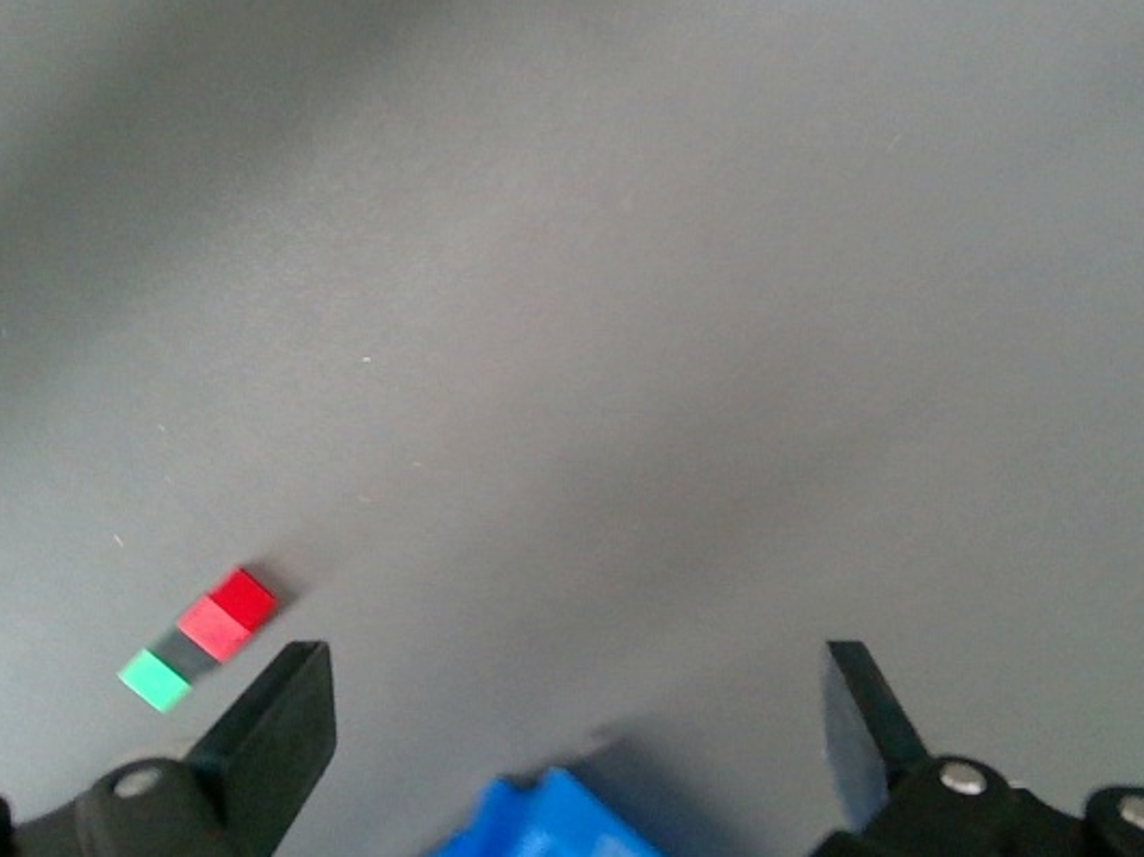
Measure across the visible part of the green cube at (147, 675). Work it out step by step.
Actual size ~ 4.1 cm
Endpoints: (132, 662), (177, 701)
Size in the image = sqrt((177 - 132)**2 + (701 - 662)**2) = 60 px
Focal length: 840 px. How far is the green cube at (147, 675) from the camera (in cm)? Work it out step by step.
Distance from the camera = focal length * actual size / size in the image = 840 * 4.1 / 60 = 57.4 cm
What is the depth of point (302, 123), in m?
0.432
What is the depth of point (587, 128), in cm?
42.0
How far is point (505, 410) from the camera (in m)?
0.475
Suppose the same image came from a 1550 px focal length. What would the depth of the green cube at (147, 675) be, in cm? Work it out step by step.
Distance from the camera = focal length * actual size / size in the image = 1550 * 4.1 / 60 = 105.9 cm
